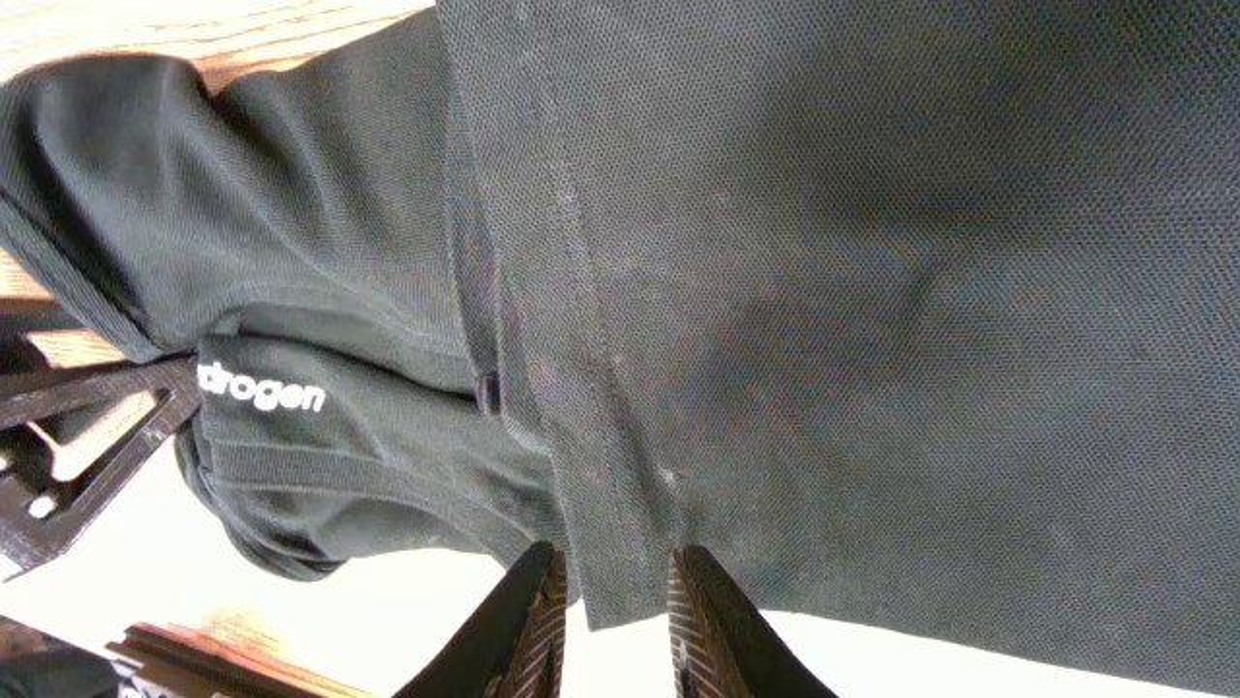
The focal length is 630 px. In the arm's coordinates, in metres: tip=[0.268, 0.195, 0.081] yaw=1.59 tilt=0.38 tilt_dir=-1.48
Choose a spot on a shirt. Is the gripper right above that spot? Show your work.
Shirt: at (814, 291)
Where the gripper would land: (728, 360)
Gap right in the picture ~ 0.018 m
Gap up in the picture ~ 0.021 m
Picture right, in the arm's axes = (cos(yaw), sin(yaw)) = (cos(1.59), sin(1.59)) = (-0.019, 1.000)
Picture up, in the arm's axes = (-sin(yaw), cos(yaw)) = (-1.000, -0.019)
Move = gap right * picture right + gap up * picture up = 0.018 * (-0.019, 1.000) + 0.021 * (-1.000, -0.019) = (-0.021, 0.018) m
New position = tip + move = (0.268, 0.195) + (-0.021, 0.018) = (0.247, 0.213) m
Length of the move = sqrt((-0.021)**2 + 0.018**2) = 0.028 m
Lined up (within 0.02 m)? 0.028 >= 0.02, so no
